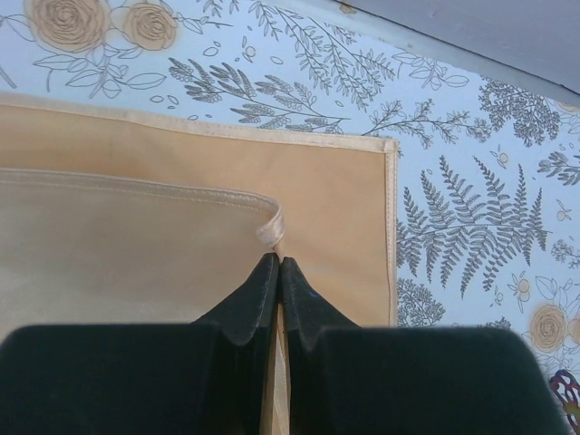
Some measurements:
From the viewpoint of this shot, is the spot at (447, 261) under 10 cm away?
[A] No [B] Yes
A
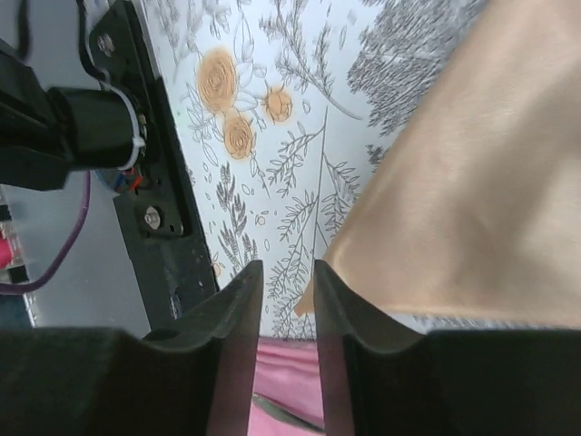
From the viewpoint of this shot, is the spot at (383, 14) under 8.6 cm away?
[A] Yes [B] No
B
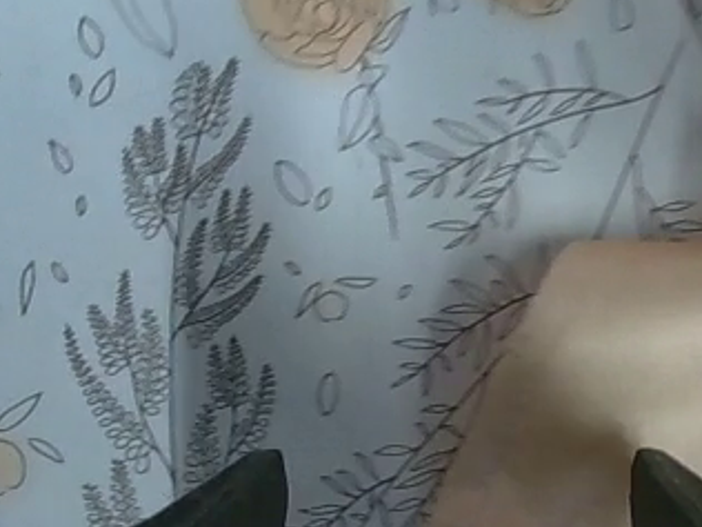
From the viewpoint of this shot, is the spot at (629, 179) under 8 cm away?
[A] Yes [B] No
B
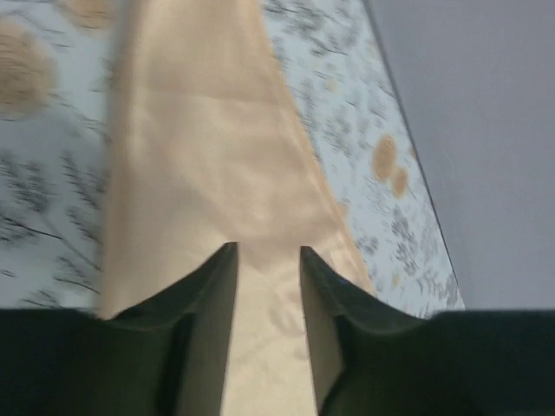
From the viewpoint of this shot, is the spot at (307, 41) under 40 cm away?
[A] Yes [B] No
A
